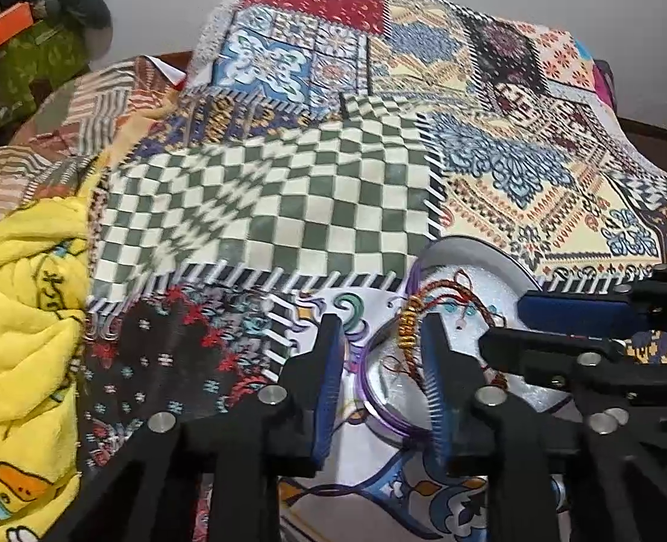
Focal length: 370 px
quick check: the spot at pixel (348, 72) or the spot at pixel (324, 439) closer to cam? the spot at pixel (324, 439)
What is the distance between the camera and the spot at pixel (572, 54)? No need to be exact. 21 inches
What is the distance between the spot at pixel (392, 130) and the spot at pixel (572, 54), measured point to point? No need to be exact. 23 inches
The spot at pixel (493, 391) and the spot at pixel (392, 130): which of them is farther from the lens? the spot at pixel (392, 130)
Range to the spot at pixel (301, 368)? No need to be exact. 4 inches
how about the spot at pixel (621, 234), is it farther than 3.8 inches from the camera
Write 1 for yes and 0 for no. 1
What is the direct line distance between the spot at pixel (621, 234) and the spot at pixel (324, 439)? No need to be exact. 10 inches
